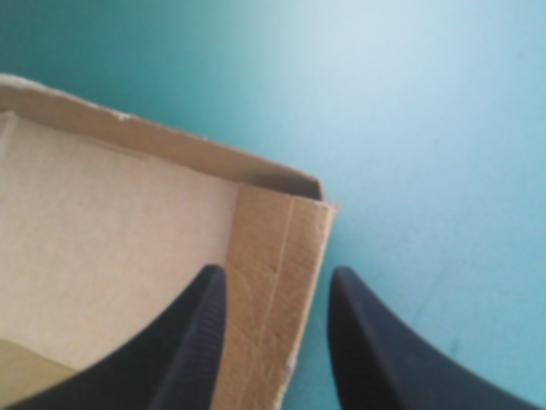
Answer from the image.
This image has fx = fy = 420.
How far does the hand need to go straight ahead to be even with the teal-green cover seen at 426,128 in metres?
~0.210 m
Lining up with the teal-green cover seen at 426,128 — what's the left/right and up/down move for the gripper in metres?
right: 0.114 m, then up: 0.001 m
